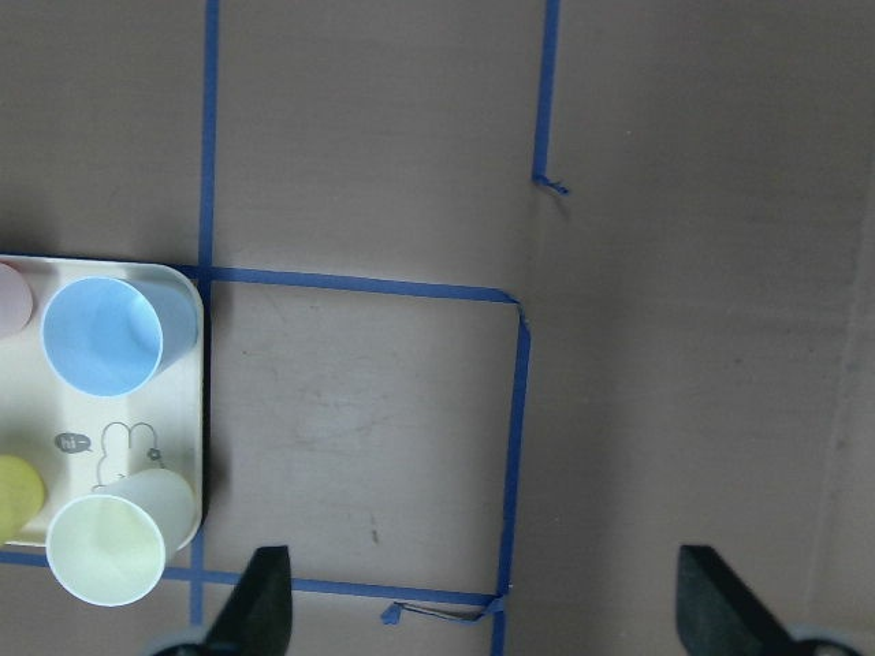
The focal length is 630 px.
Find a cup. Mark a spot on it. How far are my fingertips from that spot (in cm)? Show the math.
Where the fingertips would meet: pixel (490, 558), depth ≈ 16.0 cm
Cup: pixel (114, 539), depth ≈ 46.5 cm
Ahead = object depth − fingertip depth = 46.5 − 16.0 = 30.5 cm
Right of the fingertips ≈ -25.3 cm
Down from the fingertips ≈ 9.6 cm
Straight-line distance = √(ahead² + right² + down²) = √(30.5² + (-25.3)² + 9.6²) = 40.8 cm
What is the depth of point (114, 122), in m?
0.457
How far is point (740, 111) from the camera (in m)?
0.451
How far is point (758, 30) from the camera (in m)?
0.445
